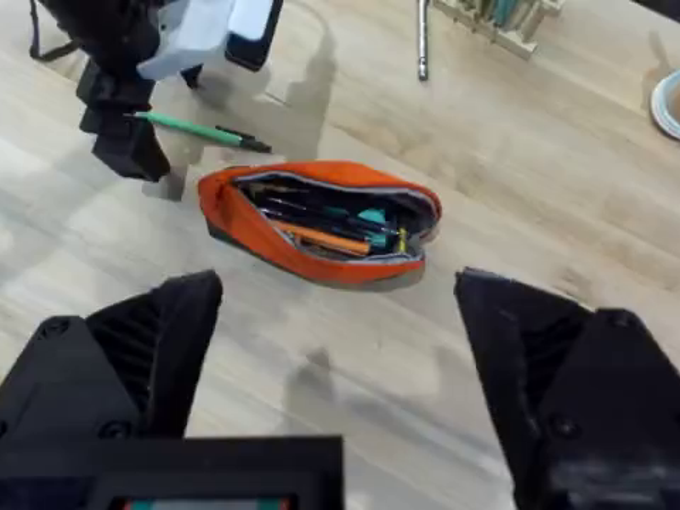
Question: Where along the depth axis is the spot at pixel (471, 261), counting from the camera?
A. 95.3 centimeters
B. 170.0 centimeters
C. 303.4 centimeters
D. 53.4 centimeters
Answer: D

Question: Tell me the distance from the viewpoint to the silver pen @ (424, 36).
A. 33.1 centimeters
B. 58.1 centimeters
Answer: B

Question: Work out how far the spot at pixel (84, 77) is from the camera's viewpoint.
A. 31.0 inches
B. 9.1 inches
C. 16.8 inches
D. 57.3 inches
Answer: C

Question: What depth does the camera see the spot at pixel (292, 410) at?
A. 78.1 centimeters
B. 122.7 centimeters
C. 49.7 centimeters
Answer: C

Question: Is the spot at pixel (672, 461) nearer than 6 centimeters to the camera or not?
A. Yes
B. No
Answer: B

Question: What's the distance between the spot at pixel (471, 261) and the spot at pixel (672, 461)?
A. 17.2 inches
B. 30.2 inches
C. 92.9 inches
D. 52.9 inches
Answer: A

